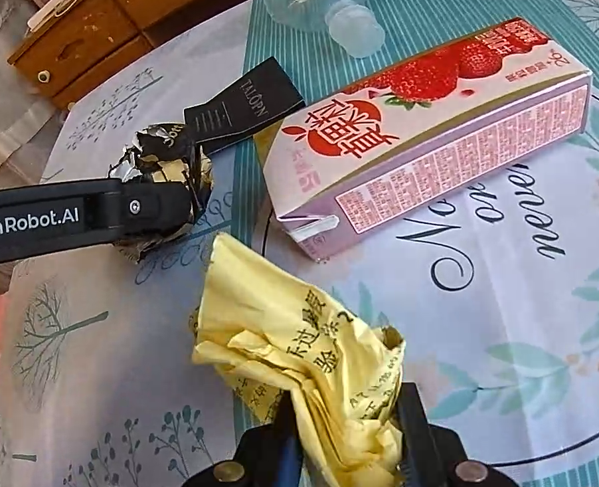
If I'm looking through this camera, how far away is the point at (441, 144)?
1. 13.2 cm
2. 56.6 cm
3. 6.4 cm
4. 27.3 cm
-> 1
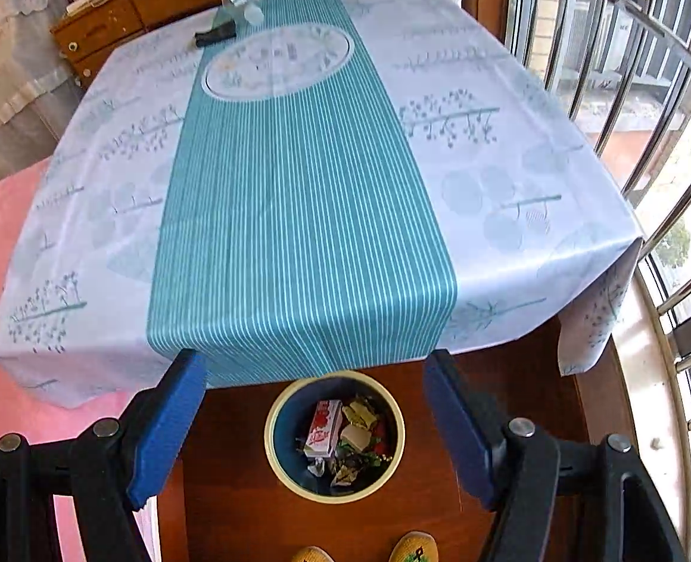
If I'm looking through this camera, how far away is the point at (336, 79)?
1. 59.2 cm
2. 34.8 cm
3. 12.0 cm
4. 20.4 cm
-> 2
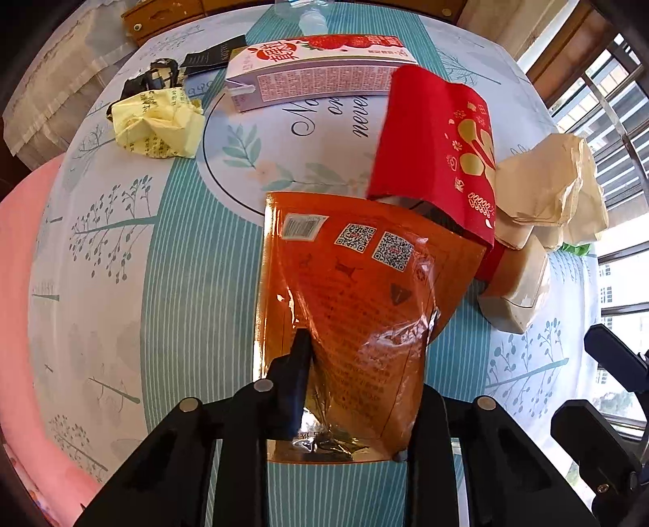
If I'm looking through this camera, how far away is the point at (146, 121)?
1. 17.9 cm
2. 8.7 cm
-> 2
